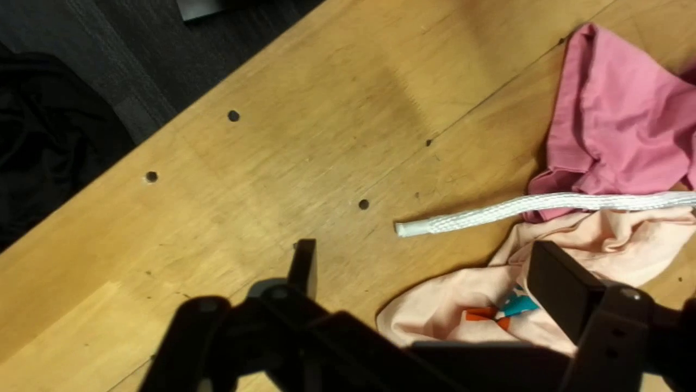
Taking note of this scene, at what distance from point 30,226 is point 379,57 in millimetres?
1155

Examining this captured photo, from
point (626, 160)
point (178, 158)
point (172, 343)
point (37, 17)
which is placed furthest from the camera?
point (37, 17)

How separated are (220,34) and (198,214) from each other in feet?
3.036

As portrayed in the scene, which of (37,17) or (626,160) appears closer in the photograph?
(626,160)

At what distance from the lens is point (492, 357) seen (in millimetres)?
92

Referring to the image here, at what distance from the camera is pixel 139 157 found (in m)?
0.311

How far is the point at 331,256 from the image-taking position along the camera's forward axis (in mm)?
360

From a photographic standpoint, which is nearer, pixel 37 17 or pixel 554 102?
pixel 554 102

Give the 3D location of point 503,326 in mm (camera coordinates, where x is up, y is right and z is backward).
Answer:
(-114, 136, -353)

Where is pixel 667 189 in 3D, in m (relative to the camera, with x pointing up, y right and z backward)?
(0.007, 0.280, -0.351)

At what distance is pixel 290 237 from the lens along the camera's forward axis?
34.9 centimetres

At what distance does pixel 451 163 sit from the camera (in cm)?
35.9

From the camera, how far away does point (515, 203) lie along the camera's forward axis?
1.130 ft

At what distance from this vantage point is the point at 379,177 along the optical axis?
35.0 cm

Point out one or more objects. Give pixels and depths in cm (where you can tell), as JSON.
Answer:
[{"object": "wooden table", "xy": [326, 142], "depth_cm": 33.4}, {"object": "pink cloth", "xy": [625, 120], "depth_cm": 34.5}, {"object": "peach cloth", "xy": [457, 296], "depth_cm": 38.1}, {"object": "white rope", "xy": [544, 202]}]

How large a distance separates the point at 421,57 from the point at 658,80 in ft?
0.684

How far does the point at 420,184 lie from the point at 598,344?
27.5cm

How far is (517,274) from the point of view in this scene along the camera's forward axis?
1.209 ft
